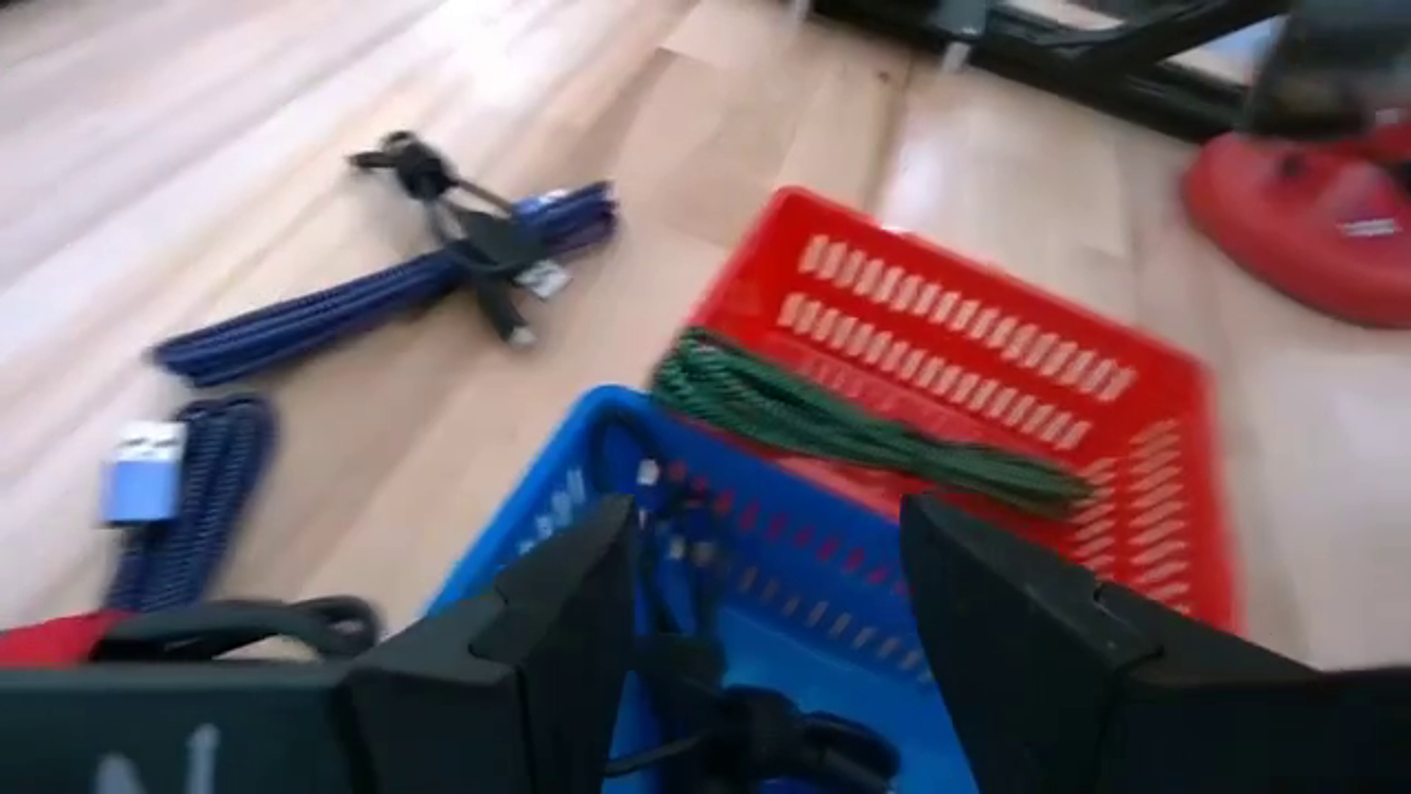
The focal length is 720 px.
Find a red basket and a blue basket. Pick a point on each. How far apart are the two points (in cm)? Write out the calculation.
Red basket: at (973, 356), depth ≈ 25.3 cm
Blue basket: at (816, 614), depth ≈ 19.6 cm
Gap across the image ≈ 9.8 cm
Depth gap = 25.3 - 19.6 = 5.7 cm
Distance = √(gap across the image² + depth gap²) = √(9.8² + 5.7²) = 11.3 cm
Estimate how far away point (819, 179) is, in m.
0.36
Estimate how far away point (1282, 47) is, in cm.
19.5
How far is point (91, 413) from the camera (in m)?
0.21
